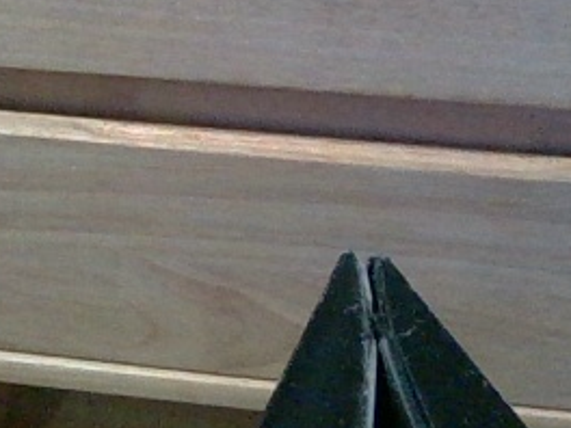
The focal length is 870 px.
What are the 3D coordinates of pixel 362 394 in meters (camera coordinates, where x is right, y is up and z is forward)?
(0.007, -0.015, 0.077)

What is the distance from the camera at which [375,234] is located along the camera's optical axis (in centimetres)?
31.7

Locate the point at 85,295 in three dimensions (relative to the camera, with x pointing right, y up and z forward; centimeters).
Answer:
(-8.1, -3.2, 35.6)

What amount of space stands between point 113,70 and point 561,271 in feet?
0.577

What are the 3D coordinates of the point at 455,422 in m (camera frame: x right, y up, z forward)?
(0.014, -0.017, 0.074)

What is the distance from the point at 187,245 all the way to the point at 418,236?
0.087 meters

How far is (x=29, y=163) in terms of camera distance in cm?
31.4

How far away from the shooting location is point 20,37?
281 millimetres

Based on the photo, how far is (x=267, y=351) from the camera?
36.4 centimetres

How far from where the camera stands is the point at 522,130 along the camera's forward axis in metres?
0.291

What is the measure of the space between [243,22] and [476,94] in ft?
0.258

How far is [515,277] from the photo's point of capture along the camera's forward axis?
325 mm

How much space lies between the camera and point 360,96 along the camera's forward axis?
0.944 ft

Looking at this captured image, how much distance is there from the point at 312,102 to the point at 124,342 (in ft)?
0.471

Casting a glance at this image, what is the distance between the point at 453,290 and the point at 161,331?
12.0cm

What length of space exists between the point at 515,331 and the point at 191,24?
174mm

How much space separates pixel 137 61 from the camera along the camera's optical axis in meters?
0.283

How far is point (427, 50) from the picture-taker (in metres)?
0.268
